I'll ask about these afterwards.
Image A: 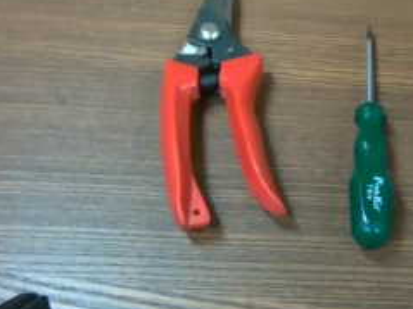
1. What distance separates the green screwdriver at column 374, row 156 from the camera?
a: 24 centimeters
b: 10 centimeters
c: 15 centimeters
a
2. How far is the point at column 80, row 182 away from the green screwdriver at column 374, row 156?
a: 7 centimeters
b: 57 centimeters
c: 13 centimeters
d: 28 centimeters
c
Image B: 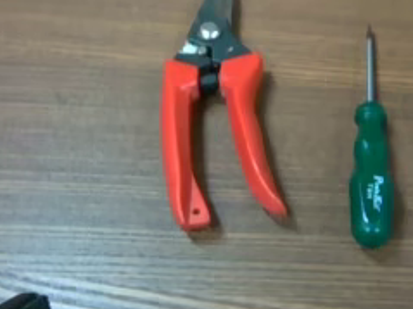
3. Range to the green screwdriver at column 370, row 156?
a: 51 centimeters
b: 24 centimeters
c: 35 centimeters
b
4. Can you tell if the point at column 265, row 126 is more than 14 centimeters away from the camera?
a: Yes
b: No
a
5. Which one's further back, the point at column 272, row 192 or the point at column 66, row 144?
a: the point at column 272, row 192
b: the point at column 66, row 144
b
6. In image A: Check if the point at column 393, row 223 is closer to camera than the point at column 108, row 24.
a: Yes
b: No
a
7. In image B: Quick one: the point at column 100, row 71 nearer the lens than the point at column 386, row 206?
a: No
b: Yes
a
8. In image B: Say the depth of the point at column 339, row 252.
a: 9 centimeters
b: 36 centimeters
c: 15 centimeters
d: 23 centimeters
d
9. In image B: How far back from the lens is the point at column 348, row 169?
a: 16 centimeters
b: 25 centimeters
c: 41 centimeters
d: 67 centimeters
b
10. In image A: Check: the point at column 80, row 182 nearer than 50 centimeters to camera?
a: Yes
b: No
a
